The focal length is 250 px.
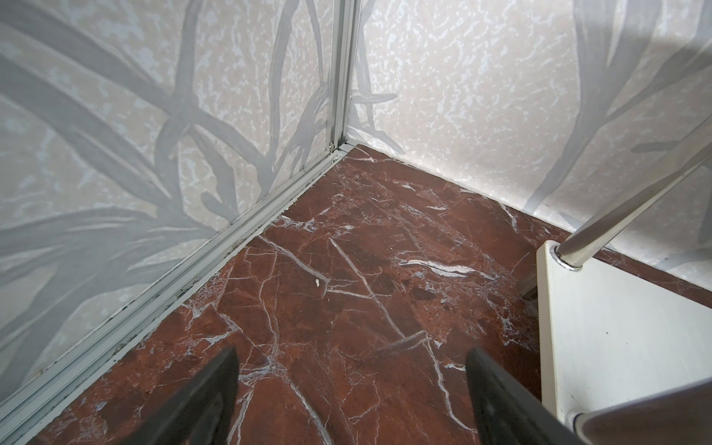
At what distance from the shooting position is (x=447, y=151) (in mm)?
463

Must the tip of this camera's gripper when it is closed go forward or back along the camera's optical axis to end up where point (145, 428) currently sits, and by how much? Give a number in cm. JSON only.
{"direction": "back", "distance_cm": 3.3}

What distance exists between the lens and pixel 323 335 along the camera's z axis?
0.24m

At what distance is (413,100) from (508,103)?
14.7 cm

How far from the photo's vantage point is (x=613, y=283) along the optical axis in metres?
0.25

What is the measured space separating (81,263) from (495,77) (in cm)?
53.8

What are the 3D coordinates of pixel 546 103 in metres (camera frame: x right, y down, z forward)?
(0.276, -0.160, 0.360)

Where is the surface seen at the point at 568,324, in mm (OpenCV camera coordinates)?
(181, 82, 211)

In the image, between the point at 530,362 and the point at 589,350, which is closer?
the point at 589,350

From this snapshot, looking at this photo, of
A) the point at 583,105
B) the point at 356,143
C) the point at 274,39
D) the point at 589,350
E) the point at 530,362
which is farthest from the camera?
the point at 356,143

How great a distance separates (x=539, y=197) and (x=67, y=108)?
0.59 meters

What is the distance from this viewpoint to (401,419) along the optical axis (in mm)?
206

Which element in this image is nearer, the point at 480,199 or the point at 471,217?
the point at 471,217

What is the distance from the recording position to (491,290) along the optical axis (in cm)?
30.5

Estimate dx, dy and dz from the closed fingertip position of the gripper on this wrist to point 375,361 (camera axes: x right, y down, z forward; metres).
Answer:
(0.020, 0.071, 0.140)

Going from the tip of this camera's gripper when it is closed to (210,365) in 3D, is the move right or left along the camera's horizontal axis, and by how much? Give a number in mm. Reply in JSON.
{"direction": "left", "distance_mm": 47}

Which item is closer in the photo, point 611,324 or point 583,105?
point 611,324

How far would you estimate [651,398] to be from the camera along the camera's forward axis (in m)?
0.13

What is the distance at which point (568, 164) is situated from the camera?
15.26 inches

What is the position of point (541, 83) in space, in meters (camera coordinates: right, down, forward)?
(0.262, -0.182, 0.351)

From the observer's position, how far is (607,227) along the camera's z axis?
221 millimetres

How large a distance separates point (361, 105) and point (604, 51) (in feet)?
1.14

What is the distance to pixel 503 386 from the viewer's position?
7.2cm

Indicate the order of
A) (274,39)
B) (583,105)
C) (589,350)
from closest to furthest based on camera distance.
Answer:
1. (589,350)
2. (274,39)
3. (583,105)

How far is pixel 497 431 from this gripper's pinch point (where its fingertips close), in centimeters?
4.9

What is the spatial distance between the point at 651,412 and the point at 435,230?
253mm

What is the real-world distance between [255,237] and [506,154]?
41.3 cm
